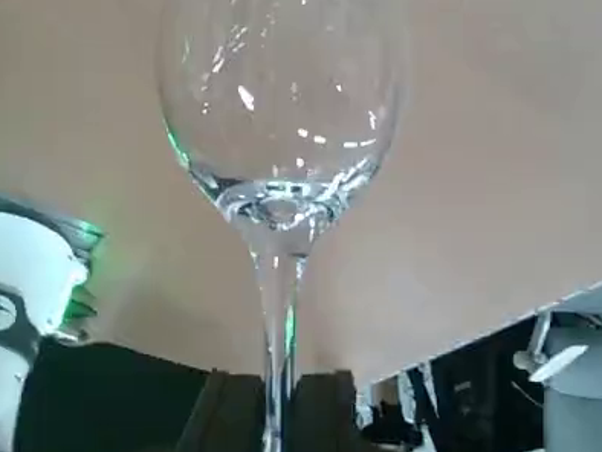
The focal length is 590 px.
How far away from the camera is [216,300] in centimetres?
82.5

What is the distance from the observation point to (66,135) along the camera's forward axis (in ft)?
1.84

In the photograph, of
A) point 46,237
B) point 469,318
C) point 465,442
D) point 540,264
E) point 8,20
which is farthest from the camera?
point 465,442

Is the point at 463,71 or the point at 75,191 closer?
the point at 463,71

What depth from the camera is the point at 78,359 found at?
0.89 meters

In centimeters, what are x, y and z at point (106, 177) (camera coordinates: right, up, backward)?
(-20.0, 5.0, -61.2)

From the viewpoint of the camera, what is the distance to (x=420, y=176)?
61.0cm

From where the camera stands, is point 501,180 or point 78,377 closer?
point 501,180

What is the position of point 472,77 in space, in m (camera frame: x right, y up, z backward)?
(0.149, 0.129, -0.503)

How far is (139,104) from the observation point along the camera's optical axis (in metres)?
0.53

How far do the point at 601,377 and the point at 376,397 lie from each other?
1.21m

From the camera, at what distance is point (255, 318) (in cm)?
86.9

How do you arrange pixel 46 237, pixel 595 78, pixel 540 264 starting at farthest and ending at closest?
pixel 540 264 → pixel 46 237 → pixel 595 78

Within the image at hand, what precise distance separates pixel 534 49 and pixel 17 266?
0.54m

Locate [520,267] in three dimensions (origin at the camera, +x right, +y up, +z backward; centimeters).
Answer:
(28.5, -5.4, -76.0)

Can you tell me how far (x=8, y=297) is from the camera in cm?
59.9

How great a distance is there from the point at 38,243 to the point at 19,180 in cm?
7.4

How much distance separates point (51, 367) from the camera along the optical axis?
85.5 centimetres

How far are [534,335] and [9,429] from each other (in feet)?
3.98

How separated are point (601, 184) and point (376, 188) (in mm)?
242

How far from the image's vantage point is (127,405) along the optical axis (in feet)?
2.97

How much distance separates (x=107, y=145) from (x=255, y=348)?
0.49 m
